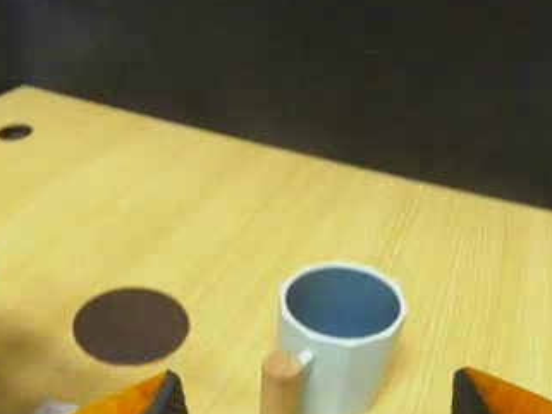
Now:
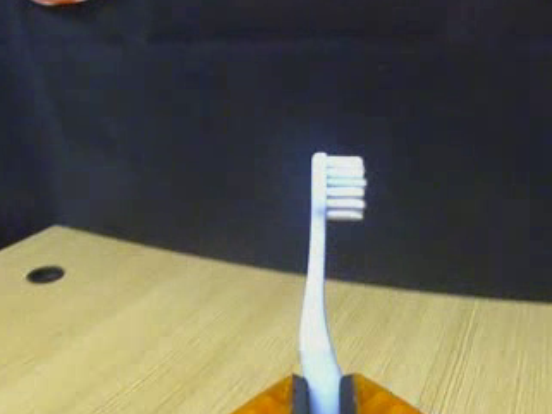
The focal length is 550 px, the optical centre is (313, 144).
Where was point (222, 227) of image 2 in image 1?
[189, 93]
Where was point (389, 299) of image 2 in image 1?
[339, 173]
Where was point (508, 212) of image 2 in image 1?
[456, 97]
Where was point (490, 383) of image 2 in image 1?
[426, 248]
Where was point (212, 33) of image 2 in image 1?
out of view
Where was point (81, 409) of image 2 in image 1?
[57, 254]
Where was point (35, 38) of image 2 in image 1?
out of view
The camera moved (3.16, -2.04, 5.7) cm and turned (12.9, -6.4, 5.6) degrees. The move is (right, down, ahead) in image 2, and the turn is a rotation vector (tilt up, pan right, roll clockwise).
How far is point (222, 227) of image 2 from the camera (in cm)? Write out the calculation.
Same point in image 1: (189, 93)
Lens distortion: too large to triangulate
Estimated depth ≈ 67.1 cm
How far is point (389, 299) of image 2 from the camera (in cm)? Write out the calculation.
Same point in image 1: (339, 173)
Lens distortion: too large to triangulate
Estimated depth ≈ 59.6 cm
